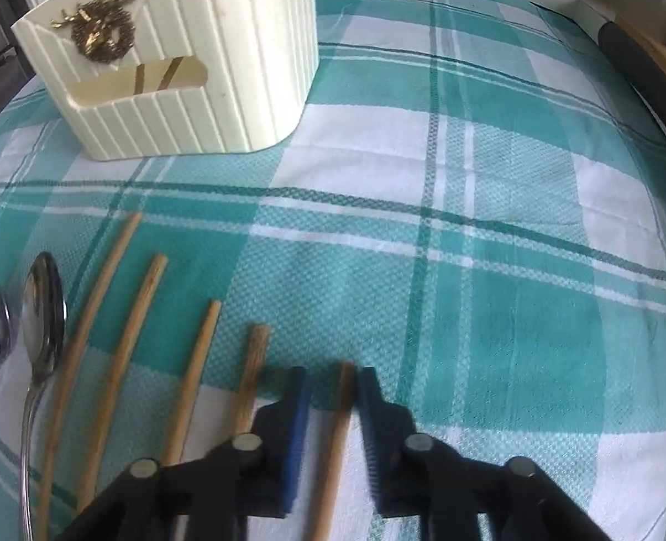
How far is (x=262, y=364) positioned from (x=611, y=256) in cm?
19.2

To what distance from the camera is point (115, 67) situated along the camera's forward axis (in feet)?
0.39

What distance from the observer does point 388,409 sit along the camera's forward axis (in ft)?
0.30

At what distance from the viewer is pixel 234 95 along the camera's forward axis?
0.14m

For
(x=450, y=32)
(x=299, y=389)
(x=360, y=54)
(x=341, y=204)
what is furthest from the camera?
(x=450, y=32)

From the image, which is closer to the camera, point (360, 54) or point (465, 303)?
point (465, 303)

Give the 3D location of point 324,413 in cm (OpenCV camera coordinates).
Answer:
(-0.3, 5.3, 11.8)

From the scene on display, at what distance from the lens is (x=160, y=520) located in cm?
4.8

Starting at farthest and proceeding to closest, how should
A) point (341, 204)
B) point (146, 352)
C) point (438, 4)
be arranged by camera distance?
1. point (438, 4)
2. point (341, 204)
3. point (146, 352)

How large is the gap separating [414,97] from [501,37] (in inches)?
7.56

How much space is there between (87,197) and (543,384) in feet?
0.89

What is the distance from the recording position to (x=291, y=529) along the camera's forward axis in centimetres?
9.7

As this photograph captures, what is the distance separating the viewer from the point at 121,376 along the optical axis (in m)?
0.12

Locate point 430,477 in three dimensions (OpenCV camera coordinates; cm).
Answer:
(2.2, 4.5, 6.3)

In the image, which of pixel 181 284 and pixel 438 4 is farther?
pixel 438 4

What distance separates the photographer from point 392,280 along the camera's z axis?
142 millimetres

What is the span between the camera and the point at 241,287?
14.2 centimetres

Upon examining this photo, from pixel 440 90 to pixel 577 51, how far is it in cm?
28.7

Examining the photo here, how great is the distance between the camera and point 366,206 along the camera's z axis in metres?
0.16

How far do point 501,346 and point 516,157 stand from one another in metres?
0.12

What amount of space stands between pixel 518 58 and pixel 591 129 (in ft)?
0.34

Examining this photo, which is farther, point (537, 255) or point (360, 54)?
point (360, 54)

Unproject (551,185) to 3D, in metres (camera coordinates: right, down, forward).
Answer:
(0.128, -0.051, 0.166)
